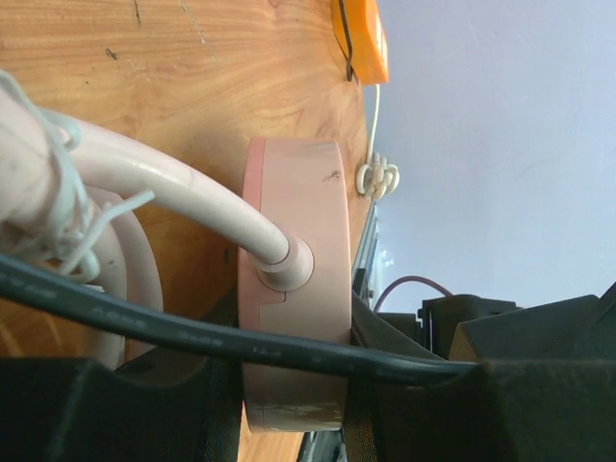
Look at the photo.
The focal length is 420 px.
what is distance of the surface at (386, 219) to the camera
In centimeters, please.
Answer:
I'd say 70.9 centimeters.
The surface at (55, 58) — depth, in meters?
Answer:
I'd estimate 0.087 meters.
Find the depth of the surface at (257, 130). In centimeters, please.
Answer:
Estimated at 19.8 centimeters.
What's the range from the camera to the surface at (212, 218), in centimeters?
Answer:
Around 7.6 centimeters.
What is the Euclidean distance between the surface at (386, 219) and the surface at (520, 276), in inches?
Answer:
roughly 9.4 inches
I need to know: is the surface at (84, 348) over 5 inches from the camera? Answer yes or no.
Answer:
No.
